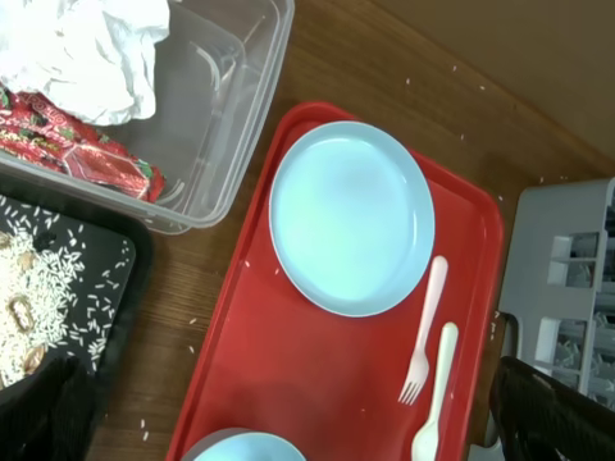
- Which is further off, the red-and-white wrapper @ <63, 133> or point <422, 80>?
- point <422, 80>
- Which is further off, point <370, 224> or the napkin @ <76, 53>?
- point <370, 224>
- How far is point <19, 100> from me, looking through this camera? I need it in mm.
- 286 millimetres
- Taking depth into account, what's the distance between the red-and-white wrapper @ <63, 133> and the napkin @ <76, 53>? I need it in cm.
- 5.8 centimetres
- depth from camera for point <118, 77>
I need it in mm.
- 296 millimetres
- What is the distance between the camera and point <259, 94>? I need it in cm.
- 27.9 centimetres
